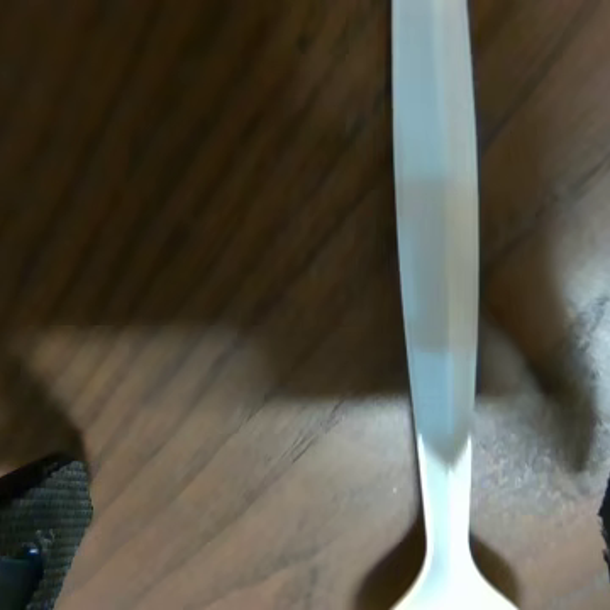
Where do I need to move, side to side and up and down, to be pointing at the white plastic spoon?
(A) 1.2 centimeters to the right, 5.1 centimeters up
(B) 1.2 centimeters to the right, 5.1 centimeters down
A
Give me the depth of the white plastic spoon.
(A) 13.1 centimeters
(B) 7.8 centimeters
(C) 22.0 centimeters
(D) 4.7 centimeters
B
